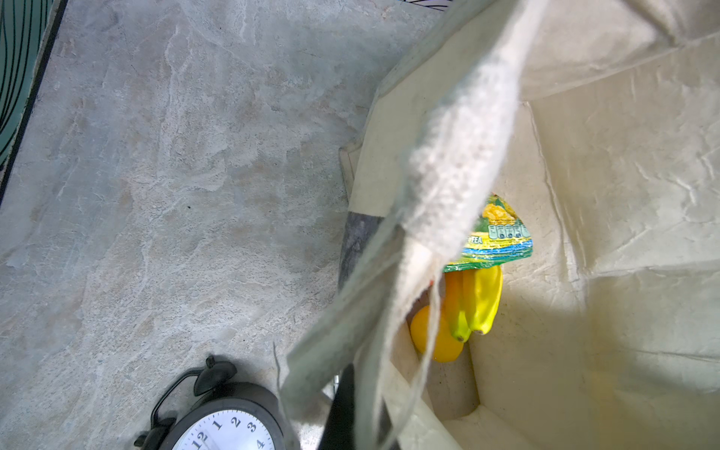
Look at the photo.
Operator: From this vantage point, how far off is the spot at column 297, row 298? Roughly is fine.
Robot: 11 inches
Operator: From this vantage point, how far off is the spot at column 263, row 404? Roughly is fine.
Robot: 9 inches
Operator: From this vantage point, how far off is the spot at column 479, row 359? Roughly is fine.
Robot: 12 inches
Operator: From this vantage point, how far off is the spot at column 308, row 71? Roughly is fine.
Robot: 14 inches
